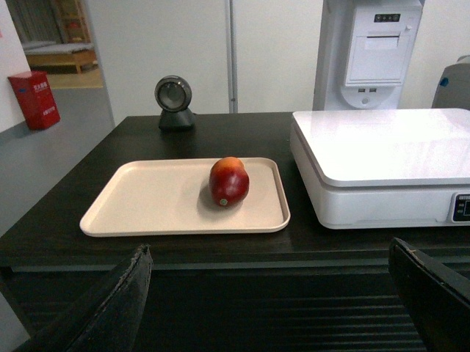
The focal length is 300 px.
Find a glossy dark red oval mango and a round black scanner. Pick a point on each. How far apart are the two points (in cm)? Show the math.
Glossy dark red oval mango: pixel (229, 181), depth ≈ 44.1 cm
Round black scanner: pixel (174, 103), depth ≈ 74.8 cm
Difference in the image plane ≈ 25.3 cm
Depth difference = 74.8 - 44.1 = 30.7 cm
Total distance = √(difference in the image plane² + depth difference²) = √(25.3² + 30.7²) = 39.8 cm
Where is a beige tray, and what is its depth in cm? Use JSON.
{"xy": [147, 202], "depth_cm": 48.2}
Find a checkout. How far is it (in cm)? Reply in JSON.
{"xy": [59, 226], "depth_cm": 43.6}
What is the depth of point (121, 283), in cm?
8.0
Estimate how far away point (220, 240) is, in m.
0.403
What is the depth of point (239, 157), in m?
0.621
